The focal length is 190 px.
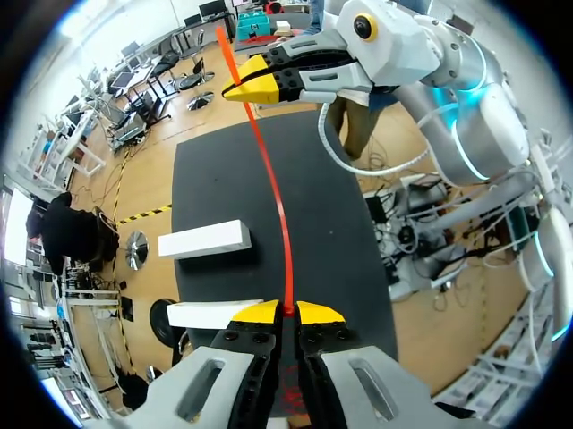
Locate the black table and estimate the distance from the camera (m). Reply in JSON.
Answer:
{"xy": [322, 205], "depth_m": 0.613}

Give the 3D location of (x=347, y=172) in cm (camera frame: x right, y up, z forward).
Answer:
(20.4, 17.3, 64.4)

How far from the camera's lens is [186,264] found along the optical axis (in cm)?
56.4

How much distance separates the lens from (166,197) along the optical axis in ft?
4.900

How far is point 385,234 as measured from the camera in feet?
4.073

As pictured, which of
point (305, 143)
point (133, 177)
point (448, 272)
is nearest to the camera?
point (305, 143)

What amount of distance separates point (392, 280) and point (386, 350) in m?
0.747

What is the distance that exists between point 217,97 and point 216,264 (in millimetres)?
2224

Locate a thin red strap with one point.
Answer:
[278,205]

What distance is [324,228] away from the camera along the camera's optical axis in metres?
0.591

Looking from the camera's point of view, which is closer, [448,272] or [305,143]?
[305,143]

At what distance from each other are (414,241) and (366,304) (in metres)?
0.888

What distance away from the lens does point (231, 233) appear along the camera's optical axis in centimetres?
47.8

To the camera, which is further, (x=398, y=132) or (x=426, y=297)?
(x=398, y=132)

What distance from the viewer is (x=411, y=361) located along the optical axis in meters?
1.031

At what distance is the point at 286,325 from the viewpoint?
1.675ft

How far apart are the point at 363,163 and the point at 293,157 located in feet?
3.669

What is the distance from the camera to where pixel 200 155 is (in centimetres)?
68.3

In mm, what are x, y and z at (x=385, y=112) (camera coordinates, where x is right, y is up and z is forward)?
(1093, 1266, 1733)
